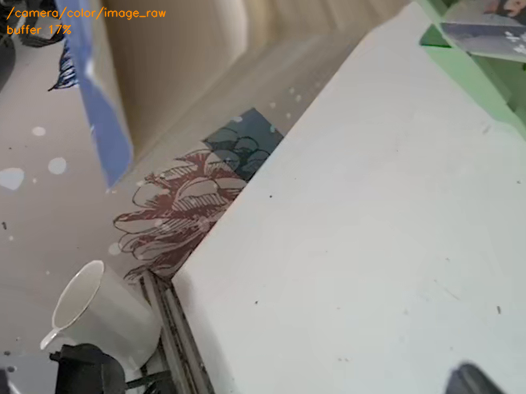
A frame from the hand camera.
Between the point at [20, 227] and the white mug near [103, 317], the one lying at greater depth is the point at [20, 227].
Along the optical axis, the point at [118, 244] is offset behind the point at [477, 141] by 293 millimeters.
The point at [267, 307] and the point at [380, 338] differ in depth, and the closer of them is the point at [380, 338].
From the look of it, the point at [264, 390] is 528 millimeters from the camera.
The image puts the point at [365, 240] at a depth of 534 millimeters.
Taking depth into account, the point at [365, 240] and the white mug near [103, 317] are 303 millimeters apart.
